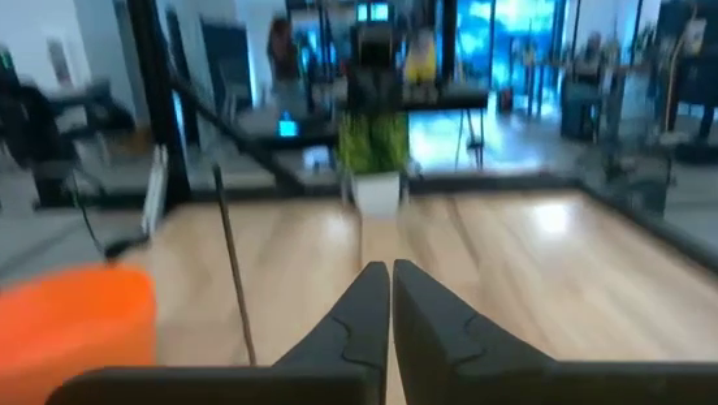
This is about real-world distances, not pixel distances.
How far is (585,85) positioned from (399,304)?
5006 mm

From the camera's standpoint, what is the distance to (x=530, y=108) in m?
4.63

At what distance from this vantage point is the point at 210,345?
1.076 feet

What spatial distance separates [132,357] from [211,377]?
0.28 metres

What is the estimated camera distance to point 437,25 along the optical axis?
1427 millimetres

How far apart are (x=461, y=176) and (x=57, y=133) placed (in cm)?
75.5

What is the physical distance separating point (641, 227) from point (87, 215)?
0.92 m

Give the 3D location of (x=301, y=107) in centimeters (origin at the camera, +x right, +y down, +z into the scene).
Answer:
(-17.5, -28.6, 126.7)

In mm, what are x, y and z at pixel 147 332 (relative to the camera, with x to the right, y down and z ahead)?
(-142, 87, 278)

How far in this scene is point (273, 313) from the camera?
443mm

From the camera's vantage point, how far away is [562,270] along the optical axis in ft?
1.69

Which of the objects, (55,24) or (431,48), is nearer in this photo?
(431,48)

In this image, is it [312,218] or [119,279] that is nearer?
[119,279]

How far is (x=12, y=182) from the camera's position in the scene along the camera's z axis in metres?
0.74

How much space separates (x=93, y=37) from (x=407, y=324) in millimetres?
4794

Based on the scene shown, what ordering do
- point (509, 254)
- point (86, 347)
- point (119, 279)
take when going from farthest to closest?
point (509, 254)
point (119, 279)
point (86, 347)

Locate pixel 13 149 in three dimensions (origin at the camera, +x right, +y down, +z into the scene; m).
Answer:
(-0.590, -0.091, 0.701)

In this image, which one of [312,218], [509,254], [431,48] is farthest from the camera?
[431,48]

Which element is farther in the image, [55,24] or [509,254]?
[55,24]

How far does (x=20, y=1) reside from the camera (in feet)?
11.17

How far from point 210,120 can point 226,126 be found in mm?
31

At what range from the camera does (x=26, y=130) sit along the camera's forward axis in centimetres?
71.4

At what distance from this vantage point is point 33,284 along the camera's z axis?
300 millimetres
